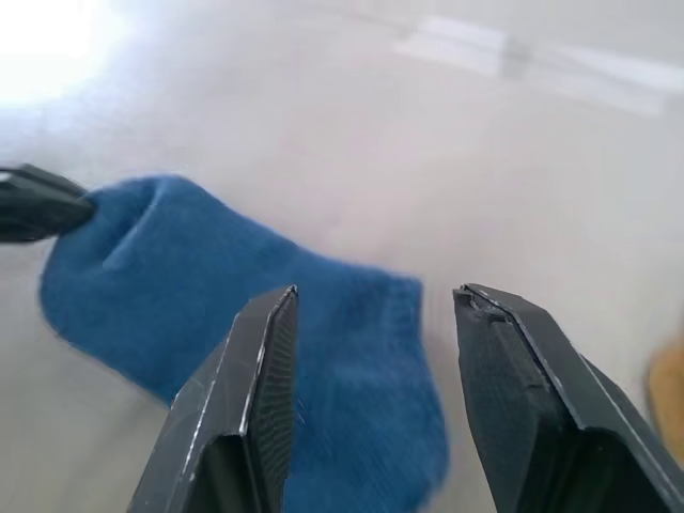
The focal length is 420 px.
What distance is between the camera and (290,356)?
0.085 meters

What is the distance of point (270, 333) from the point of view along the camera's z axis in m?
0.074

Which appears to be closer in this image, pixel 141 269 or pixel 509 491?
pixel 509 491

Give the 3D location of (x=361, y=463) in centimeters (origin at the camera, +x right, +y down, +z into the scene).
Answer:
(0.7, 5.8, 11.8)

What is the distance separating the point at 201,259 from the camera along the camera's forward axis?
6.48 inches

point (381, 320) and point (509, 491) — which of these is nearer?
point (509, 491)

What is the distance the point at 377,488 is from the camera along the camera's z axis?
4.48 inches

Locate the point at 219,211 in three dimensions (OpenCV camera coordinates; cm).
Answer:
(-4.9, -1.9, 17.7)

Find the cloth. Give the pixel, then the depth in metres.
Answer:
(192,267), 0.163 metres

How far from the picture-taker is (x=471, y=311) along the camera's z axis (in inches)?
3.51

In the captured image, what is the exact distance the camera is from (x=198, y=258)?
165mm

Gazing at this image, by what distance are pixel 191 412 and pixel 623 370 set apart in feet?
0.515

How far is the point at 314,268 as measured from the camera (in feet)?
0.552

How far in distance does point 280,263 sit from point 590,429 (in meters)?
0.128

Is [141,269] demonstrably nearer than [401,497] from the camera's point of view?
No

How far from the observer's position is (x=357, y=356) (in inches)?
5.63

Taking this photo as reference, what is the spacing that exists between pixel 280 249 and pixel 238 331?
10.0cm

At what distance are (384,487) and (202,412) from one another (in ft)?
0.240
